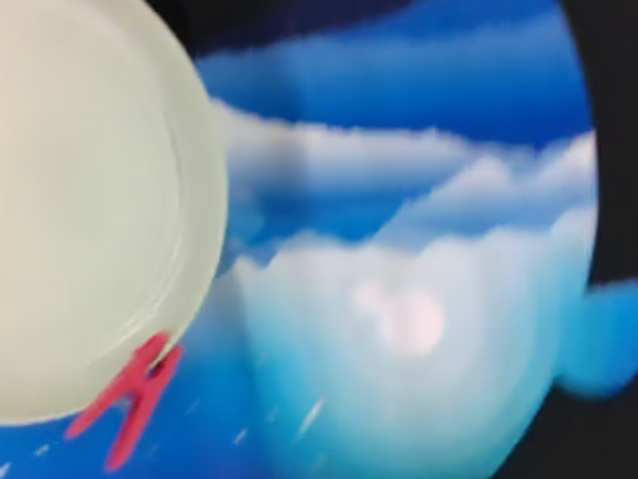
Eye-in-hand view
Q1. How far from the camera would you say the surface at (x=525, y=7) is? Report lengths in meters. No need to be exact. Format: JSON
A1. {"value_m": 0.39}

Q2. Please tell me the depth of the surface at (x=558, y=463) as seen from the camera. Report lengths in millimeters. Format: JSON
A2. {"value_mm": 412}

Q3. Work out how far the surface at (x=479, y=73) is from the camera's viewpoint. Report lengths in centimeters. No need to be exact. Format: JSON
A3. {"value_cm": 39}

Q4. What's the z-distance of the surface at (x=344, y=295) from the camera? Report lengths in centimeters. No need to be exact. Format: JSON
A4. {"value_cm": 41}

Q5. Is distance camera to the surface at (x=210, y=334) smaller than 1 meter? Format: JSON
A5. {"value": true}

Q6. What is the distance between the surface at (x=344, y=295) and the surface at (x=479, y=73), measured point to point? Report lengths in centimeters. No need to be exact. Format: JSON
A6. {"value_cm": 11}

